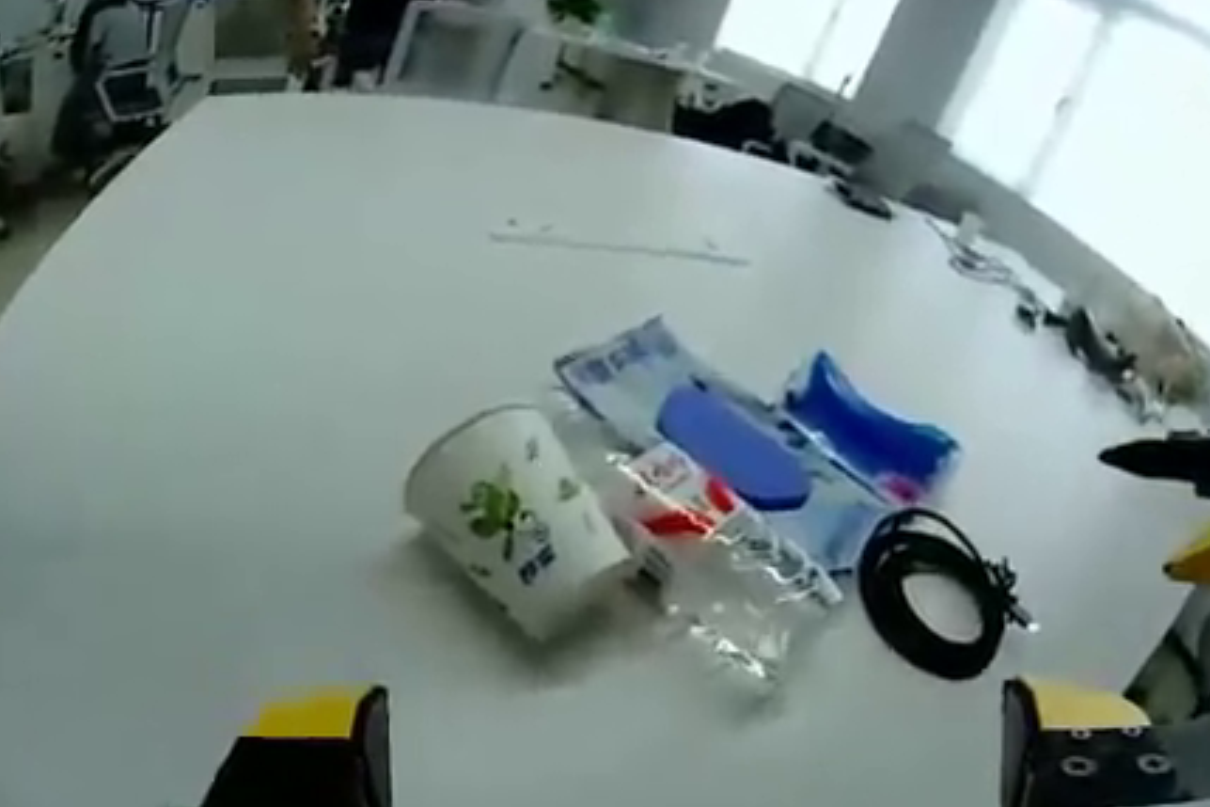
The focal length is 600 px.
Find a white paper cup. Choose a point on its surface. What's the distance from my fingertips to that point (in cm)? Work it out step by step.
Where the fingertips would meet: at (668, 669), depth ~ 12.4 cm
White paper cup: at (497, 492), depth ~ 21.9 cm
Forward = object depth - fingertip depth = 21.9 - 12.4 = 9.5 cm
Right of the fingertips ~ -6.7 cm
Down from the fingertips ~ -3.0 cm
Total distance = sqrt(forward**2 + right**2 + down**2) = sqrt(9.5**2 + (-6.7)**2 + (-3.0)**2) = 12.0 cm
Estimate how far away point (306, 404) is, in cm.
28.7
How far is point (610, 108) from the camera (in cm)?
373.1
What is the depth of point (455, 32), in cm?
148.0
